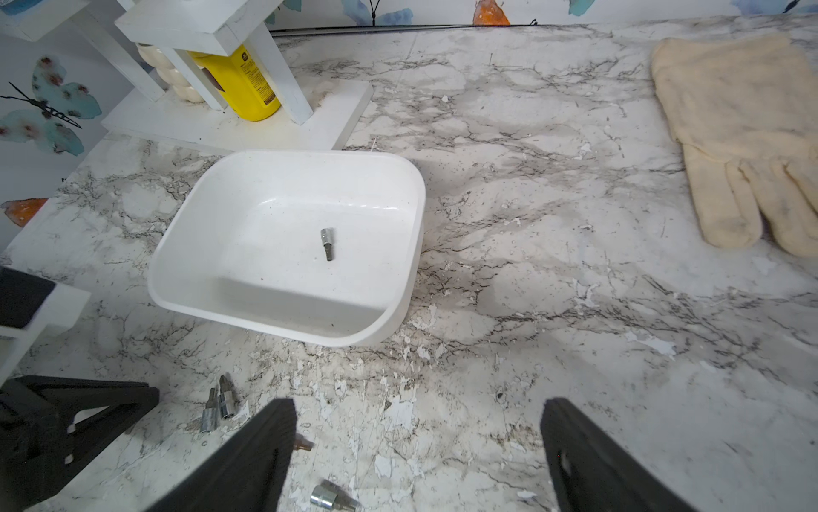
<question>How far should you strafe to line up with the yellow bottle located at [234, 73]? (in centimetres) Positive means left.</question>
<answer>21</answer>
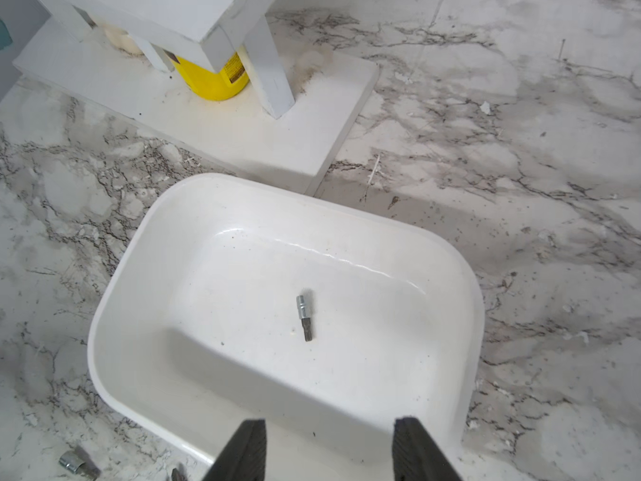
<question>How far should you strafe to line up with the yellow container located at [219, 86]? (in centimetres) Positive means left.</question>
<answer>10</answer>
